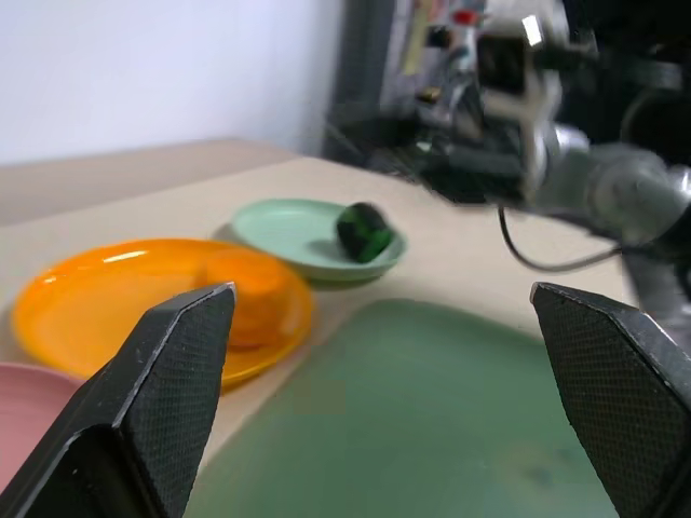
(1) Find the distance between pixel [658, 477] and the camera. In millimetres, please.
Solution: about 61 millimetres
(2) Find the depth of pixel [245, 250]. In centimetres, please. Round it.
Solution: about 37 centimetres
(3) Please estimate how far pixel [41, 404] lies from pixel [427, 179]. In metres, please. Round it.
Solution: about 0.23 metres
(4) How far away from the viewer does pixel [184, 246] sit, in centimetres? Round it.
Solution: about 39 centimetres
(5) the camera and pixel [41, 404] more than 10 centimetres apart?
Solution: yes
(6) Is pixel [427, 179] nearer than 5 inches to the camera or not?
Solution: no
